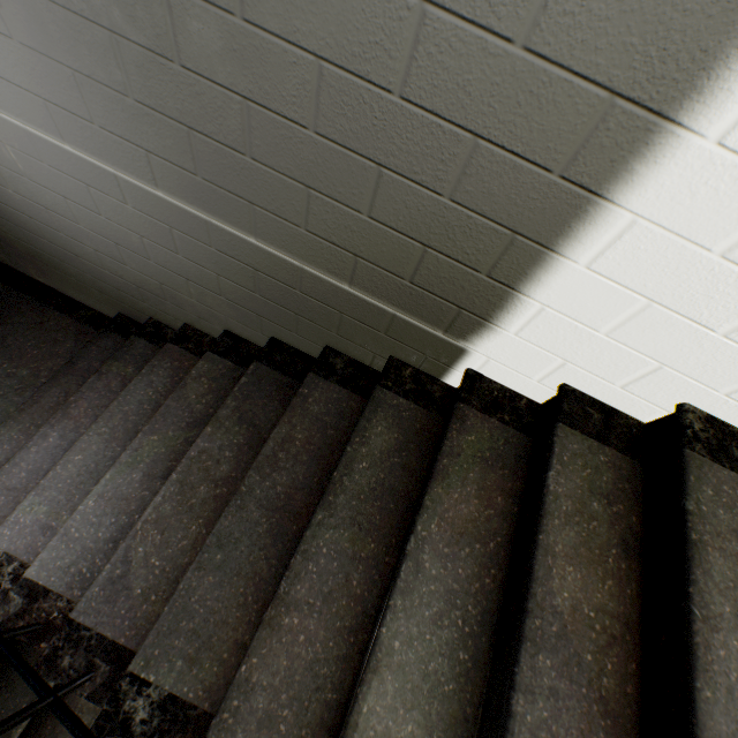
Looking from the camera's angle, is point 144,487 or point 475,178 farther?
point 144,487

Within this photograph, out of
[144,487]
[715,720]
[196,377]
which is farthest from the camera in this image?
[196,377]

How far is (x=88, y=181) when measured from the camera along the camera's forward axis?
1.54m

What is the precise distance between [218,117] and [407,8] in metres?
0.62

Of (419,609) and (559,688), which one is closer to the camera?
(559,688)

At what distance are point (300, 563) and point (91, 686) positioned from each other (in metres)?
0.81

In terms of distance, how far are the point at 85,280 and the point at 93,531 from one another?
165 centimetres

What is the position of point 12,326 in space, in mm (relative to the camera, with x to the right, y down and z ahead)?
(-2456, -290, 2539)

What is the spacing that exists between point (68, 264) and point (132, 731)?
2401mm

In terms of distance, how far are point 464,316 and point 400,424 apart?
508 millimetres

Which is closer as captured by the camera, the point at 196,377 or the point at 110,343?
the point at 196,377

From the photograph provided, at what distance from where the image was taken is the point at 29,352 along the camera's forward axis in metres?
2.49

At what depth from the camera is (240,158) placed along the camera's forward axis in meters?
1.14

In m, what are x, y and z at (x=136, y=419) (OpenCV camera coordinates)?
(-1.23, 0.27, 1.95)

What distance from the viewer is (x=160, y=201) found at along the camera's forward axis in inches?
57.3

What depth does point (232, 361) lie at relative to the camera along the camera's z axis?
2.03m

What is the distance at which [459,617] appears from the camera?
3.53 ft

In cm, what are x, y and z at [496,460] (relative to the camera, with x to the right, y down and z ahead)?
(46, 33, 133)

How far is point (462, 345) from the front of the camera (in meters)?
1.41

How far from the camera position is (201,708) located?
1.12 metres

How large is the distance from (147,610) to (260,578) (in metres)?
0.44

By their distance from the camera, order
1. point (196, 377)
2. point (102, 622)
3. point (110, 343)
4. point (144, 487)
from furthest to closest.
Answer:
point (110, 343), point (196, 377), point (144, 487), point (102, 622)

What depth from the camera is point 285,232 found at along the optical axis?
131 cm
